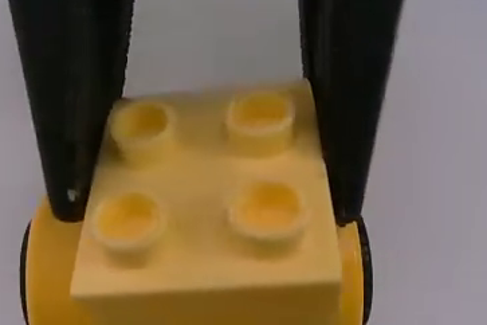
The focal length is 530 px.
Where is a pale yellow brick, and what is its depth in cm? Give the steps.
Position in the image: (212, 214)
Endpoints: (80, 236), (332, 213)
Apparent size = √((332 - 80)² + (236 - 213)²) = 253 px
Real size ≈ 3.2 cm
Depth = focal length · real size / apparent size = 530 · 3.2 / 253 = 6.7 cm
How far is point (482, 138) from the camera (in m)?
0.135
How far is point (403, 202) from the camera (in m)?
0.125
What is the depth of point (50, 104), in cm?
6.7
